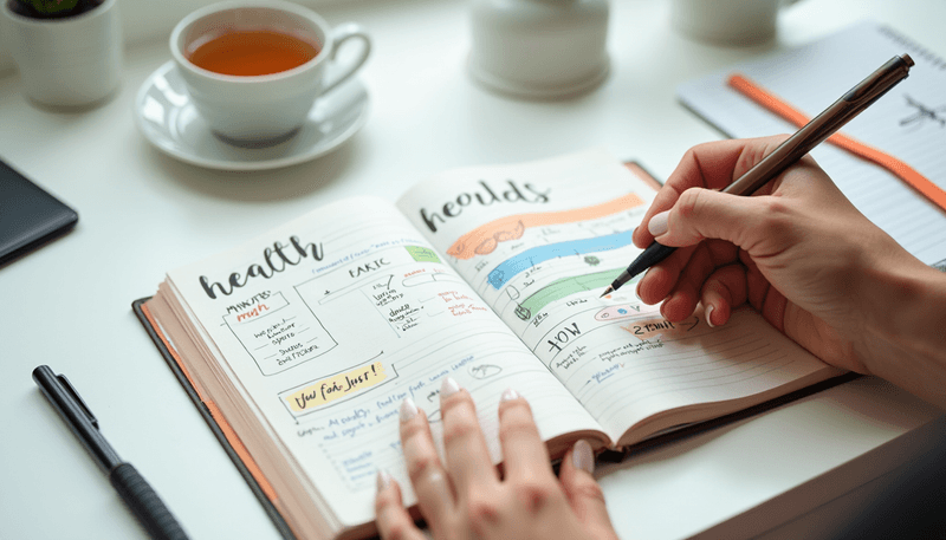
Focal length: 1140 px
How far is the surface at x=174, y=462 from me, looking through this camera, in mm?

555 mm

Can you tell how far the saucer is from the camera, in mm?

725 mm

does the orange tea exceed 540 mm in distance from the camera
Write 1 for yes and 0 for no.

1

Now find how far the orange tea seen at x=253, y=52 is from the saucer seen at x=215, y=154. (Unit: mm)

71 mm

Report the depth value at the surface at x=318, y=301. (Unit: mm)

607 mm

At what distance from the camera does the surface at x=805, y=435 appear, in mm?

566 mm

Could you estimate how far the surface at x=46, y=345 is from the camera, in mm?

605 mm

